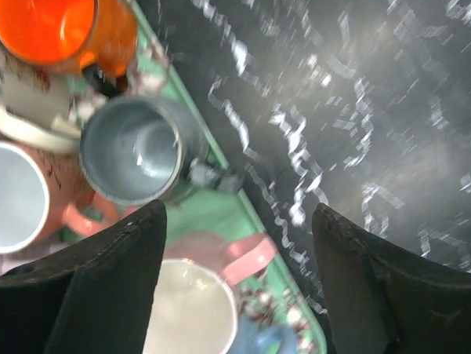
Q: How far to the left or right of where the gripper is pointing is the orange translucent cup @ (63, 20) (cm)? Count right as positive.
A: -14.6
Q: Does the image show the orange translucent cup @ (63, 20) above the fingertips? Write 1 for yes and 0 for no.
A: 1
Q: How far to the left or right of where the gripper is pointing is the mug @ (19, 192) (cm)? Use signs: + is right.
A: -15.9
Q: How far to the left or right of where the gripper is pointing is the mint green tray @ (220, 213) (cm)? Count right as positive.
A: -2.0
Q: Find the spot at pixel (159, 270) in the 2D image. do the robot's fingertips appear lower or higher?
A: higher
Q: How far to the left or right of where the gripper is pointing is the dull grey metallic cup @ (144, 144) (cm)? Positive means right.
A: -9.4
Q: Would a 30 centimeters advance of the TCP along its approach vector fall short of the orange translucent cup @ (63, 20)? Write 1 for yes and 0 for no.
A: 0
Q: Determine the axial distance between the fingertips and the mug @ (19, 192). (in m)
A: 0.060
